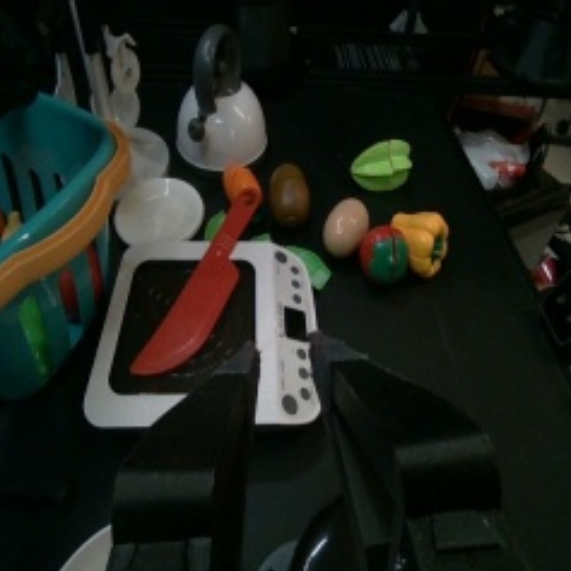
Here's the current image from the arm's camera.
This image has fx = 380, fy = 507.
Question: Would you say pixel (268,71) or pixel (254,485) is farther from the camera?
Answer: Pixel (268,71) sits farther back.

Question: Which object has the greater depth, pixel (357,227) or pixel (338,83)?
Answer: The more distant is pixel (338,83).

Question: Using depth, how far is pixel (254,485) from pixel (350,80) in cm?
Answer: They're about 59.5cm apart.

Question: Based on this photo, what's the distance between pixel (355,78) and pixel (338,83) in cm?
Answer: I get 3.2cm.

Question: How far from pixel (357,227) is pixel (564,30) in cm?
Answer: Around 52.3cm.

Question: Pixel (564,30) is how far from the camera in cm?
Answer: About 65.3cm.

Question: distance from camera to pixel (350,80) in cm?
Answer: Approximately 71.3cm.

